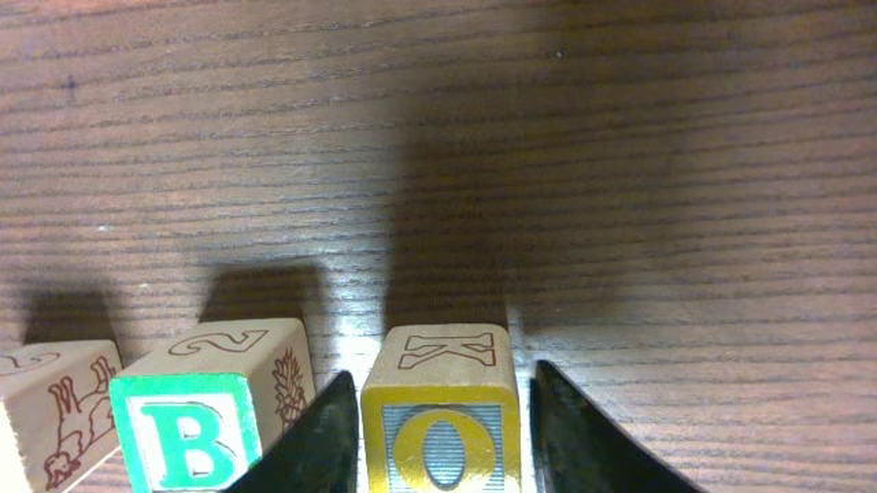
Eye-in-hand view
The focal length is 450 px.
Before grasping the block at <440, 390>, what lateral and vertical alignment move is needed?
Right 0.1 in / up 0.5 in.
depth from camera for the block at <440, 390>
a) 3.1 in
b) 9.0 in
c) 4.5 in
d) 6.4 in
a
